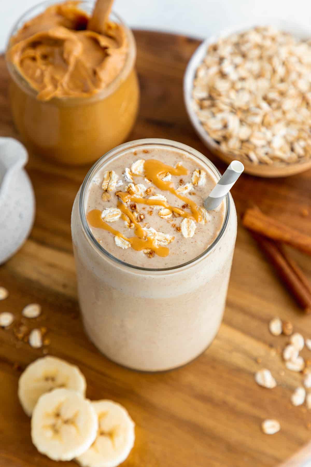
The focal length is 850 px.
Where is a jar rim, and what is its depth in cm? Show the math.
Pixel: (140, 144)
Endpoints: (80, 191), (230, 212)
Size in pixels = sqrt((230 - 80)^2 + (212 - 191)^2) = 151 px
Physical size: about 7.0 cm
Distance = focal length * physical size / size in pixels = 850 * 7.0 / 151 = 39.4 cm
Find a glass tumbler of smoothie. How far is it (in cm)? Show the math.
Pixel: (151, 254)
Endpoints: (151, 140), (153, 370)
Size in pixels = sqrt((153 - 151)^2 + (370 - 140)^2) = 230 px
Physical size: about 10.7 cm
Distance = focal length * physical size / size in pixels = 850 * 10.7 / 230 = 39.5 cm
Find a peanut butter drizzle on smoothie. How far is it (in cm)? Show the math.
Pixel: (127, 213)
Endpoints: (113, 234), (188, 172)
Size in pixels = sqrt((188 - 113)^2 + (234 - 172)^2) = 97 px
Physical size: about 4.5 cm
Distance = focal length * physical size / size in pixels = 850 * 4.5 / 97 = 39.4 cm
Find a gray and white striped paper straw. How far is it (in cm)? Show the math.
Pixel: (224, 185)
Endpoints: (206, 210), (240, 162)
Size in pixels = sqrt((240 - 206)^2 + (210 - 162)^2) = 59 px
Physical size: about 2.6 cm
Distance = focal length * physical size / size in pixels = 850 * 2.6 / 59 = 37.5 cm
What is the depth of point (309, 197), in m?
0.534
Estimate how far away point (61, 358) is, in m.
0.481
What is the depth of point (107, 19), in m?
0.488
